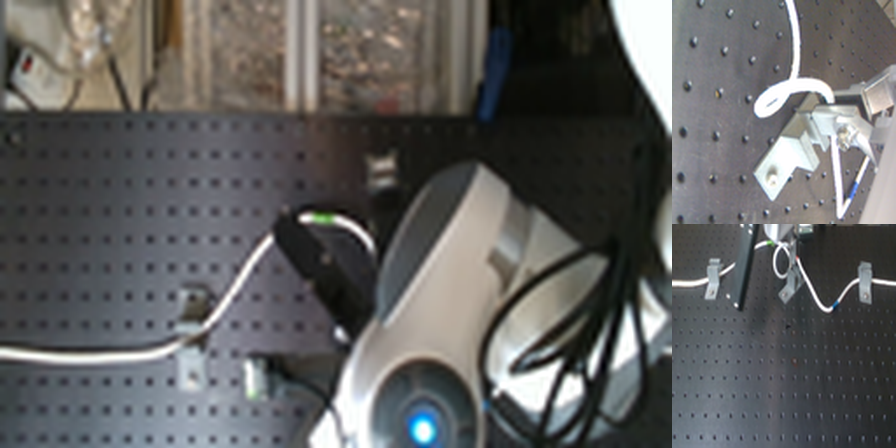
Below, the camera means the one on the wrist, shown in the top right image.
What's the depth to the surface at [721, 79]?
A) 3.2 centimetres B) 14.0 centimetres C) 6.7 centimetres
B
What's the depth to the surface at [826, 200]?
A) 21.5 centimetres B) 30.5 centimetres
A
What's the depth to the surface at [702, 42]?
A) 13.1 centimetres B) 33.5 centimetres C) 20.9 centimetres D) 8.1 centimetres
A
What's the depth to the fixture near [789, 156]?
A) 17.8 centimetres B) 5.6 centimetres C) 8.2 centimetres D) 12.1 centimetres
A
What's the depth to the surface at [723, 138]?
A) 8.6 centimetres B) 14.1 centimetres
B
